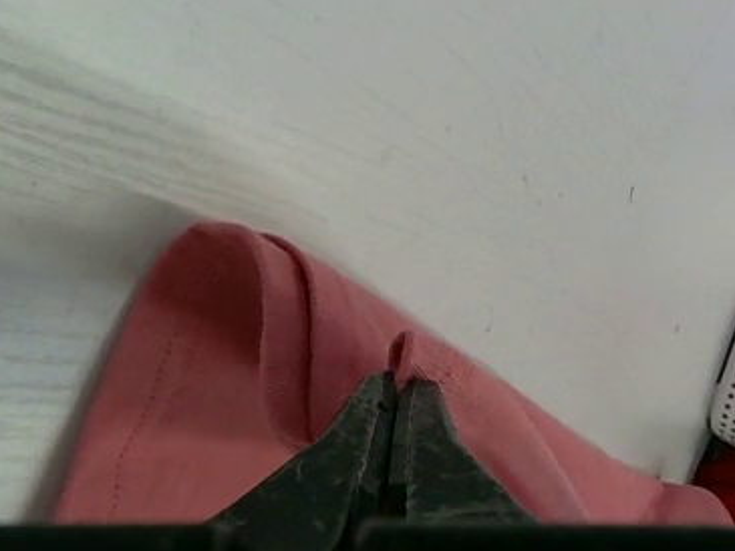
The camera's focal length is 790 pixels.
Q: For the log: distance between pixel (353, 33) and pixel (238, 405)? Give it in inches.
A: 3.8 in
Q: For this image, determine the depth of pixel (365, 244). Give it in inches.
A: 9.2 in
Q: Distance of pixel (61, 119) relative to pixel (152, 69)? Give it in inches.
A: 0.9 in
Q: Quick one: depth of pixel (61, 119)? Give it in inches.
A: 5.9 in
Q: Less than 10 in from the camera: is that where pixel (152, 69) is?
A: yes
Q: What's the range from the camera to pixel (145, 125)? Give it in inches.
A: 6.4 in
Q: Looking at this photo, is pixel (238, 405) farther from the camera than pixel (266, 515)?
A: yes
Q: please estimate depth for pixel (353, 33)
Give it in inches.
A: 8.0 in
